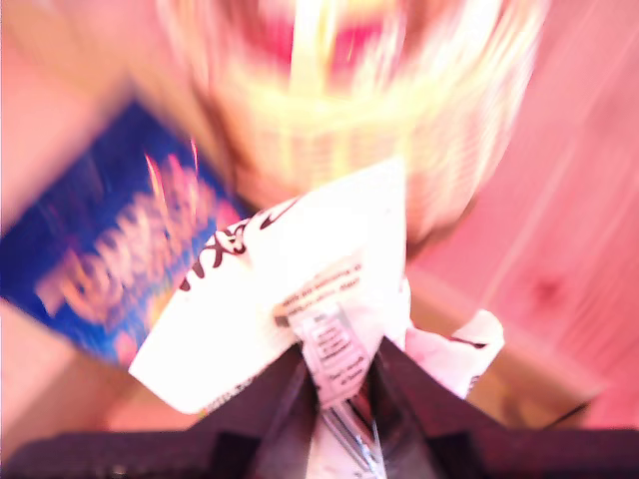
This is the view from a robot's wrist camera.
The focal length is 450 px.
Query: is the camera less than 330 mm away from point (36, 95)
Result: No
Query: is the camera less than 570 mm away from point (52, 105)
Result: Yes
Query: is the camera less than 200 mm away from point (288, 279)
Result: Yes
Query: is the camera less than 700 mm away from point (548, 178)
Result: Yes
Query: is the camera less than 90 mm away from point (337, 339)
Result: No
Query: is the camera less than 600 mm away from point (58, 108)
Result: Yes
